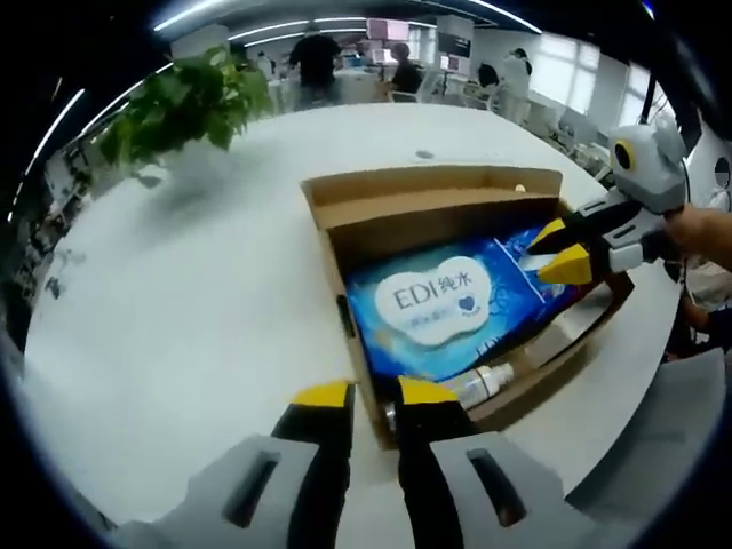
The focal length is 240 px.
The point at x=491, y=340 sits 18 cm from the camera.
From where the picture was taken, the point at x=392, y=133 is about 56 cm away.
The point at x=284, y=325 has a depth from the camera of 22 cm.
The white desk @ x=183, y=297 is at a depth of 23 cm.
